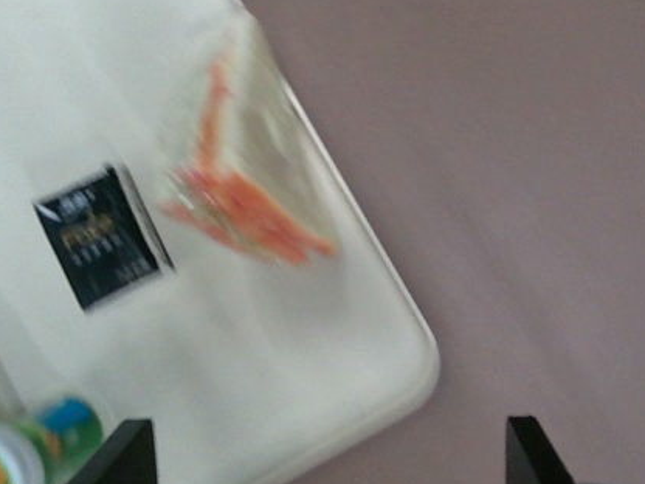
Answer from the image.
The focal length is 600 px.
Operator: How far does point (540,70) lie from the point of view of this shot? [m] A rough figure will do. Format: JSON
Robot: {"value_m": 0.35}
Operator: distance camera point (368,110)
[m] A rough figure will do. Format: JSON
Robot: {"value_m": 0.37}
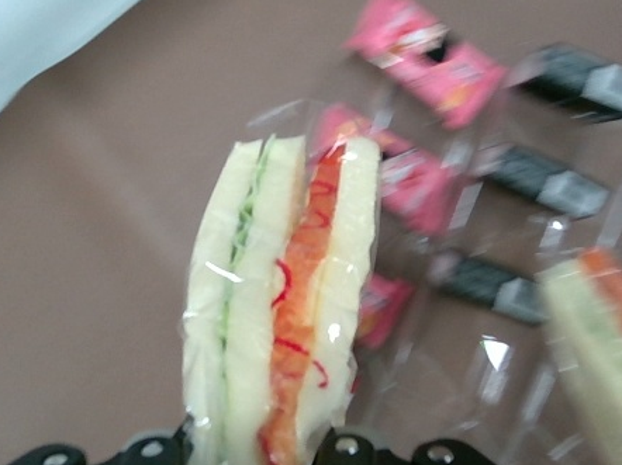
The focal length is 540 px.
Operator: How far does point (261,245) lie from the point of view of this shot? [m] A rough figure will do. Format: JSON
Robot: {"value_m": 0.14}
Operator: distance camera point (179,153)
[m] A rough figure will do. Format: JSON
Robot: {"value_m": 0.51}
